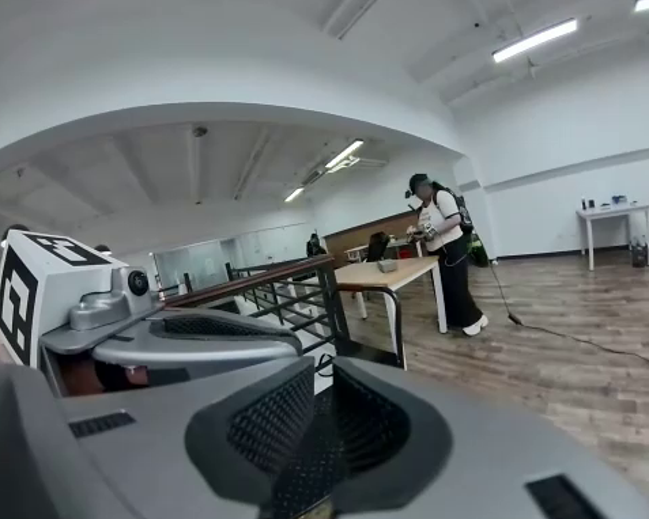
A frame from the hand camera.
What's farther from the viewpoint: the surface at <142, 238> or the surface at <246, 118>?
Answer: the surface at <142, 238>
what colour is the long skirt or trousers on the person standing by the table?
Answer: Black
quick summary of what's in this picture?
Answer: A wide-angle view over grey gripper hardware into a white-walled room with a wood-look floor, where a person wearing a cap and backpack stands at a table near a dark metal railing.
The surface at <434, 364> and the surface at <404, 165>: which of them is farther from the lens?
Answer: the surface at <404, 165>
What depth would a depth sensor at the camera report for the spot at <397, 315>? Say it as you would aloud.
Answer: eighty-four centimetres
